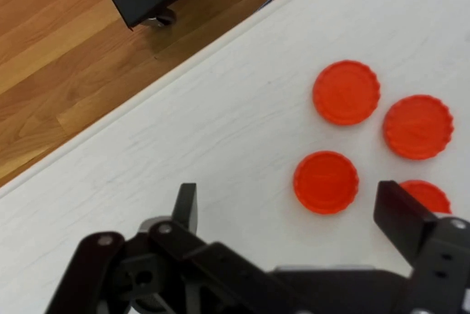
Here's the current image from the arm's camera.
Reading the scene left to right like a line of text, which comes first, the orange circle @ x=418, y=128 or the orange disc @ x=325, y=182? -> the orange disc
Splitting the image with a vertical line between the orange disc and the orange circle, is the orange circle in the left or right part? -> right
